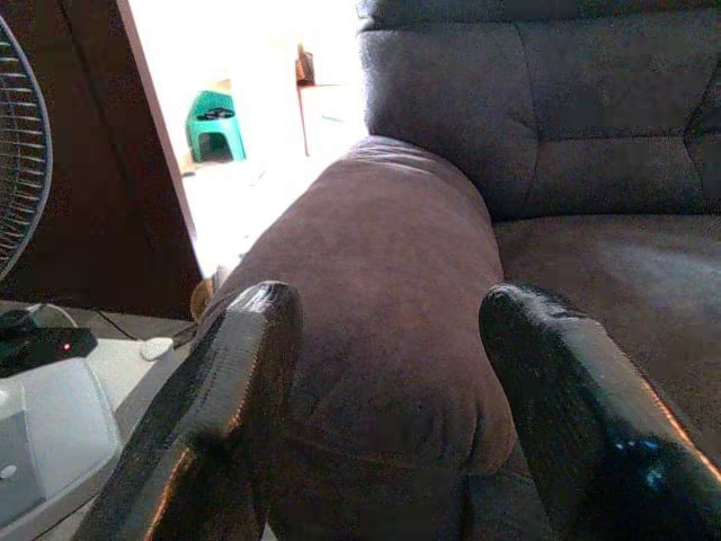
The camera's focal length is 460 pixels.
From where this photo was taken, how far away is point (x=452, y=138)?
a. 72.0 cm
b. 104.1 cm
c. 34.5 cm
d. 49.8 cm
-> a. 72.0 cm
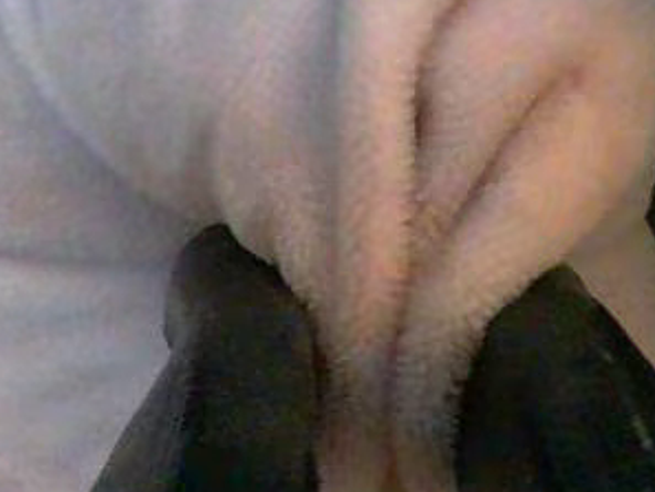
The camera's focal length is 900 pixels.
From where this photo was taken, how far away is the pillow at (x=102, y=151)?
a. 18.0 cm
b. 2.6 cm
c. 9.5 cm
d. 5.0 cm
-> c. 9.5 cm
